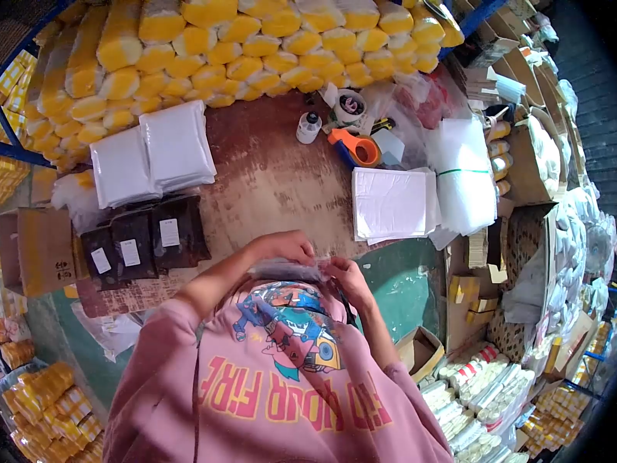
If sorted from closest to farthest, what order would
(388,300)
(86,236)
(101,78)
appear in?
(101,78) < (86,236) < (388,300)

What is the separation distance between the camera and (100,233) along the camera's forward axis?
1.521ft

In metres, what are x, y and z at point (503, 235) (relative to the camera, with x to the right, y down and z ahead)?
(1.373, 0.031, 1.241)

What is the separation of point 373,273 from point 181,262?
1197mm

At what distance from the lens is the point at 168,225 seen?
532 millimetres

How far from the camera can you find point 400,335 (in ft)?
4.912

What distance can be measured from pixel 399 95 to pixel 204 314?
814mm

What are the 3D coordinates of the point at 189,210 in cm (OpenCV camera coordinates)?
(-31.5, -5.5, 57.7)

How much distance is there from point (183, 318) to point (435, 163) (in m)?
0.805

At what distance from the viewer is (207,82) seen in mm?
478

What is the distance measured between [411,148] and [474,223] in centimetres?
33.0

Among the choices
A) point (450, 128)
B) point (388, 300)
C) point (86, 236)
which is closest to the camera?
point (86, 236)

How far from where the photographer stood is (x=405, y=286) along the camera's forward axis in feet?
4.926

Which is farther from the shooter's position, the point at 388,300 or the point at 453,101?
the point at 388,300

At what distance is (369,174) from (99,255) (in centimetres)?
81.7

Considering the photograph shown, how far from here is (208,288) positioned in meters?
0.340

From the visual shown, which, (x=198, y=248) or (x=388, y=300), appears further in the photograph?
(x=388, y=300)

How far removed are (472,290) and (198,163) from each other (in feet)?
6.058

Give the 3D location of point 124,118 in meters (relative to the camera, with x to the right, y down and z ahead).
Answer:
(-0.457, -0.290, 0.415)

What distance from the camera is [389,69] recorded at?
22.45 inches

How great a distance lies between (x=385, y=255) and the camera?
1459mm

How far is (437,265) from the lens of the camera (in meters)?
1.471

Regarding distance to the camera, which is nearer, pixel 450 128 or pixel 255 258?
pixel 255 258
